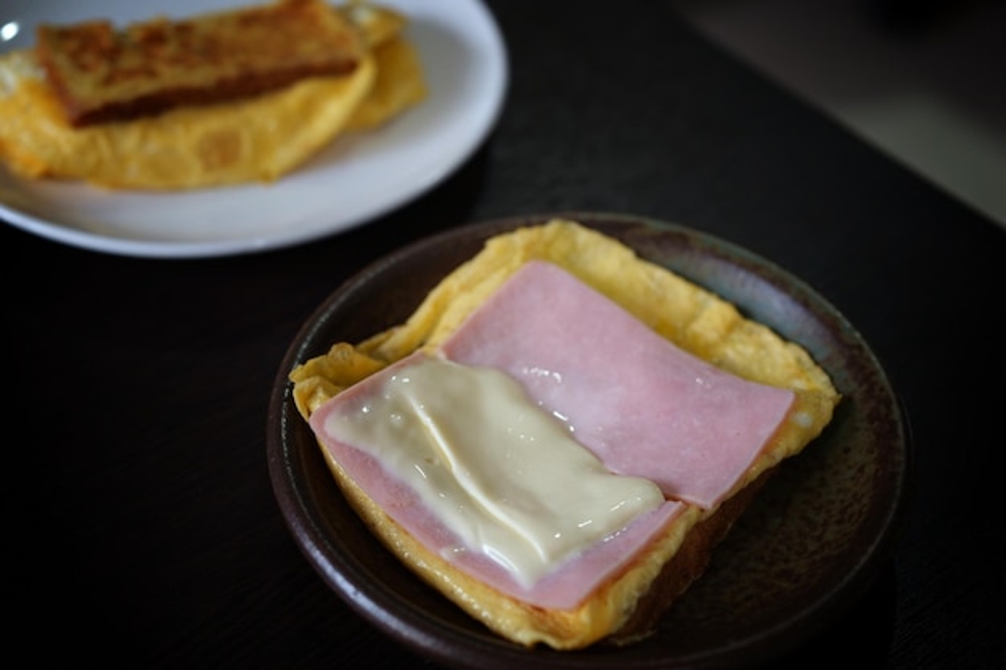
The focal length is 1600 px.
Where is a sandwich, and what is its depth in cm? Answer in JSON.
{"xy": [560, 431], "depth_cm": 44.0}
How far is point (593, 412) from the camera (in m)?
0.449
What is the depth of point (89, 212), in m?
0.581
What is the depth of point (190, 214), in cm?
58.6
